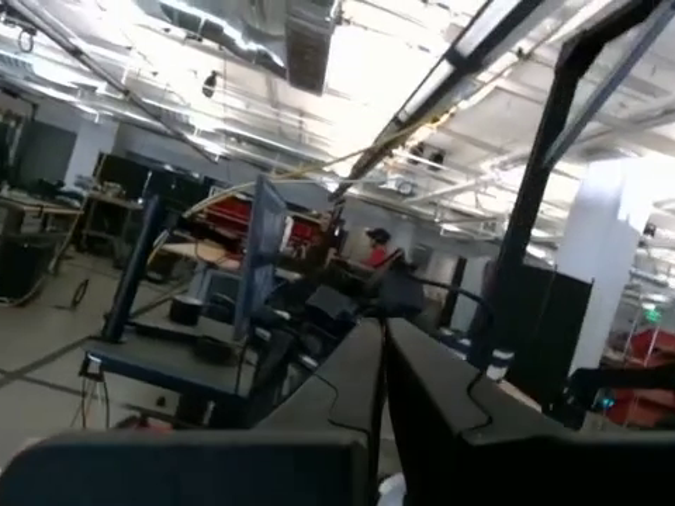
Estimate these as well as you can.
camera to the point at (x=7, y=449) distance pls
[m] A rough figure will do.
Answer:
approximately 2.23 m
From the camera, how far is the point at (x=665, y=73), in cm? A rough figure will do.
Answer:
approximately 296 cm
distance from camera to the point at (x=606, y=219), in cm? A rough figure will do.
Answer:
approximately 424 cm
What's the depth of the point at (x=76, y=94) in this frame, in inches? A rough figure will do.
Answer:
approximately 210 in
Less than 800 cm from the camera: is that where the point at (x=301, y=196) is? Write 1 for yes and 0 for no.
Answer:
1
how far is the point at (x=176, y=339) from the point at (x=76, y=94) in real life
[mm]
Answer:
approximately 5177 mm
